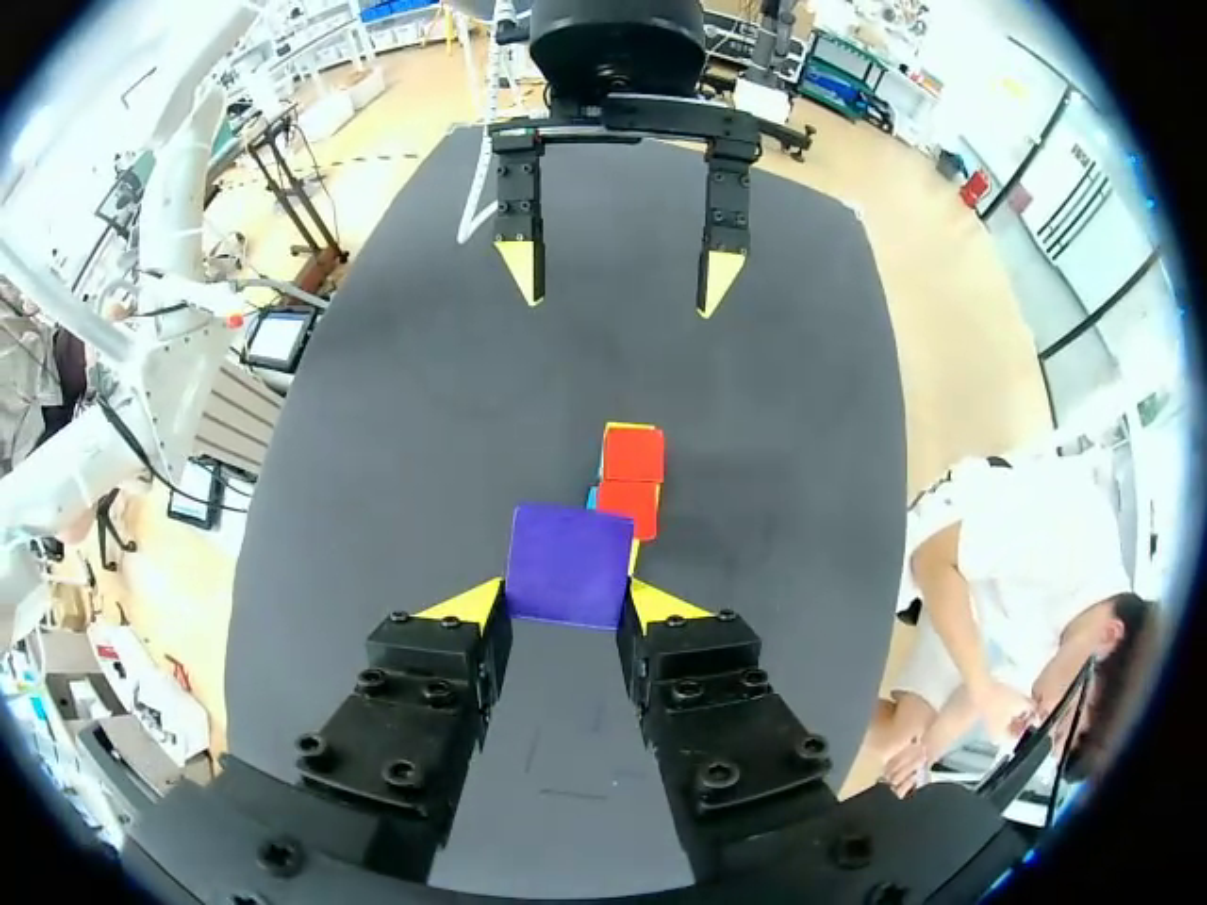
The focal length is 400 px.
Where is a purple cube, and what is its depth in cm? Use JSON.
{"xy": [568, 557], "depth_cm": 9.3}
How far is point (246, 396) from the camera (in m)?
0.523
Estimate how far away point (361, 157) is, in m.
1.585
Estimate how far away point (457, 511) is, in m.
0.316
